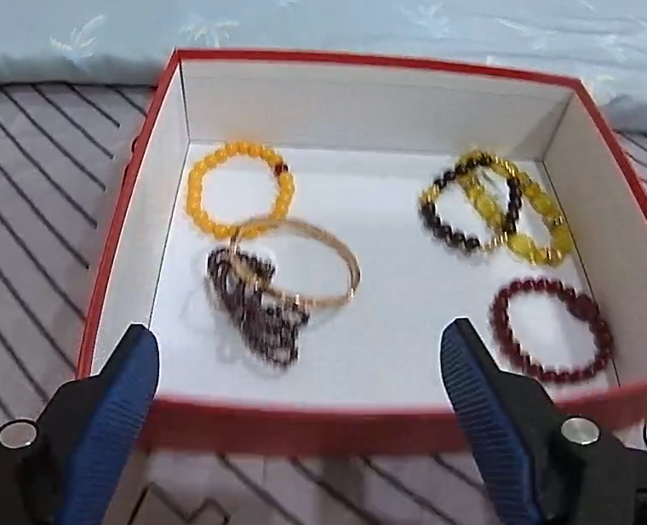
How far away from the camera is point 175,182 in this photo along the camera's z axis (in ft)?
0.871

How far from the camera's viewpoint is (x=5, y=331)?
21.2 centimetres

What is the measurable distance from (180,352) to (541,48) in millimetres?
312

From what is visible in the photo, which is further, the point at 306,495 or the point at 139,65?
the point at 139,65

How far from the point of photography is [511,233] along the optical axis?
0.265 metres

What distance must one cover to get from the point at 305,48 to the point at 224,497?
254 millimetres

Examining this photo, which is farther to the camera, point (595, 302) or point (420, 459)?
point (595, 302)

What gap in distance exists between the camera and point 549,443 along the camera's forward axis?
0.077 m

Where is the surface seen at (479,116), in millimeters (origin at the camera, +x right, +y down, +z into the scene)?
(91, -82, 284)

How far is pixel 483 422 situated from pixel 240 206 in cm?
20.1

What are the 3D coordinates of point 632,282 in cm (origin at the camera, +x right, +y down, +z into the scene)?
(14.8, 1.4, 22.1)

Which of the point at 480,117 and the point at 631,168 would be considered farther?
the point at 480,117

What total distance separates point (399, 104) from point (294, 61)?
63 mm

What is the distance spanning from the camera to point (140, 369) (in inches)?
4.13

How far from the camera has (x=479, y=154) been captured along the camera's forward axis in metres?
0.291

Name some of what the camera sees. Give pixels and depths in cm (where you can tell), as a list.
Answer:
- dark purple bead strand (254, 311)
- dark-and-amber bead bracelet (466, 206)
- yellow bead bracelet (530, 221)
- striped grey mat (24, 183): 26.4 cm

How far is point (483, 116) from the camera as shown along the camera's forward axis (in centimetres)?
28.4

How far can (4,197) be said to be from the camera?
0.842 feet
